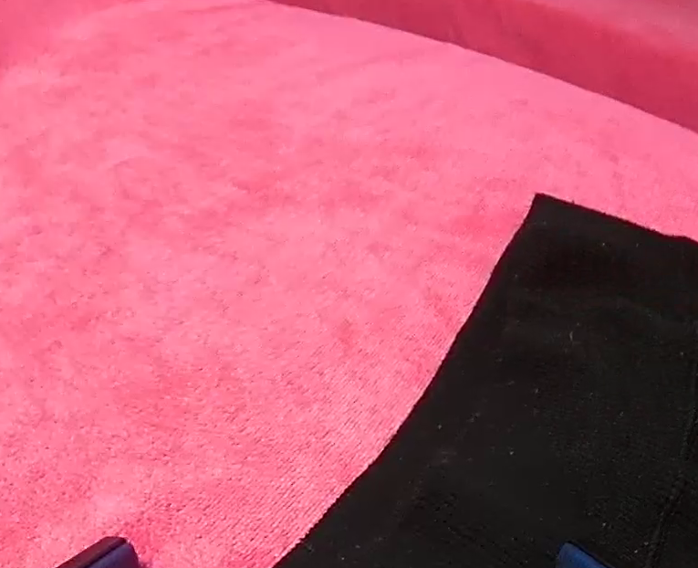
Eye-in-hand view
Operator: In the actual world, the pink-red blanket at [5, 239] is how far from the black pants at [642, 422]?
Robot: The distance is about 24.2 centimeters.
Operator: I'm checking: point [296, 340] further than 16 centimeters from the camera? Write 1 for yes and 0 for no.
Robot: 1
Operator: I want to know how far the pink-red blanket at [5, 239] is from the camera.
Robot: Around 25.1 centimeters.
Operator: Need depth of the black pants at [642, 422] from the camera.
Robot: Close to 18.1 centimeters.
